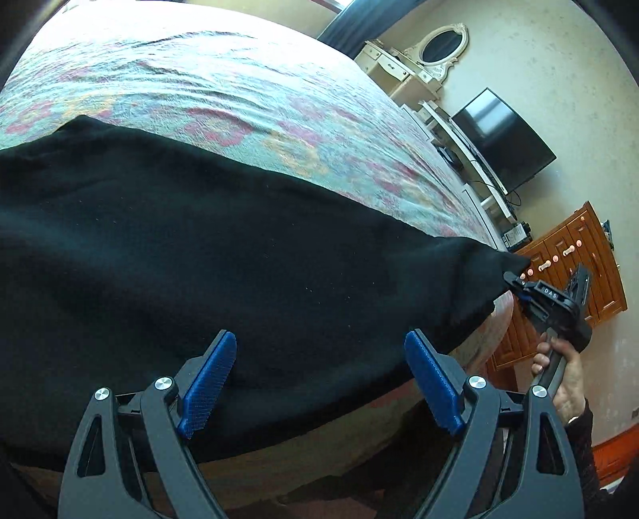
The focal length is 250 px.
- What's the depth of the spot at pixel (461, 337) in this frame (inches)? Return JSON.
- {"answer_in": 9.2}
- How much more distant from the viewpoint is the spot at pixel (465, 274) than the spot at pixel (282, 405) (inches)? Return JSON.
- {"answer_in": 6.0}
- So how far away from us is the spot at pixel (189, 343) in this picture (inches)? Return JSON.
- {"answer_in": 4.2}
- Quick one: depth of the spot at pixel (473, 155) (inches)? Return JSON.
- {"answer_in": 53.3}
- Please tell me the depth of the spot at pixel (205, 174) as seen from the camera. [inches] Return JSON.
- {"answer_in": 6.1}
